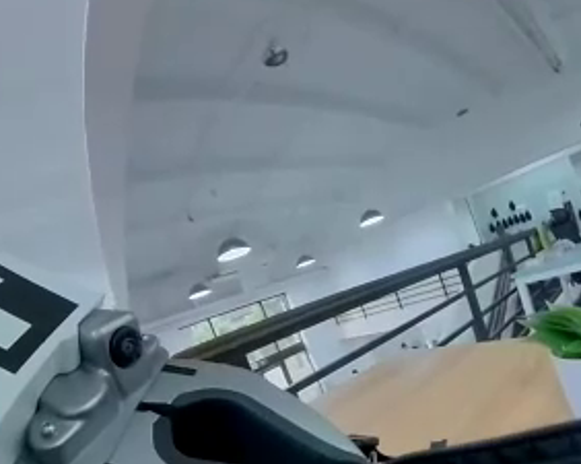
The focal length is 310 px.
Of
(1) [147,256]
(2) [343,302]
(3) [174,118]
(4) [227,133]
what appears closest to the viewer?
(2) [343,302]

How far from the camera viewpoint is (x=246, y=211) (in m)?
5.938

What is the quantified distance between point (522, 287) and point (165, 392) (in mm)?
2133

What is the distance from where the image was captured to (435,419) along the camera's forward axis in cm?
39.8

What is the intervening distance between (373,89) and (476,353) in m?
4.372

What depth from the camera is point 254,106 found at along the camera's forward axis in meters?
4.043

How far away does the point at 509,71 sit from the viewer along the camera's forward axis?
418.1cm

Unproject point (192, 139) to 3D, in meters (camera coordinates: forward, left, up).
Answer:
(4.199, 1.262, 1.207)

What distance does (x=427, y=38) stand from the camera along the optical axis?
3479mm

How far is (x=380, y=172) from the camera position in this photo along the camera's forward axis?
6046 millimetres

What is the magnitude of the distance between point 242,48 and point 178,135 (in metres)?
1.368

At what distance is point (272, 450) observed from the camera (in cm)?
12.1

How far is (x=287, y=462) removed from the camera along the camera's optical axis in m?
0.116

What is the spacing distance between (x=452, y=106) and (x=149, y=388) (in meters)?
5.986

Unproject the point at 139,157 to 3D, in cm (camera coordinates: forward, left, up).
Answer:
(412.3, 194.4, 100.0)

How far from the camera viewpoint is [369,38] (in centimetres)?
340.6

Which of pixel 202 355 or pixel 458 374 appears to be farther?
pixel 202 355

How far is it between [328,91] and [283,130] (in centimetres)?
85.2

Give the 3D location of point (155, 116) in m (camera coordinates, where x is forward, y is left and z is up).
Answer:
(3.656, 1.544, 1.344)

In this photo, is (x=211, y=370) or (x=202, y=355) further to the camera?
(x=202, y=355)

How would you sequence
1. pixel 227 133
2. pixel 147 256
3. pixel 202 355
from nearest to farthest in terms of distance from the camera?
1. pixel 202 355
2. pixel 227 133
3. pixel 147 256

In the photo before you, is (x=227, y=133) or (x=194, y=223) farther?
(x=194, y=223)

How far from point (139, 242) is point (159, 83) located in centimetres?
297.5
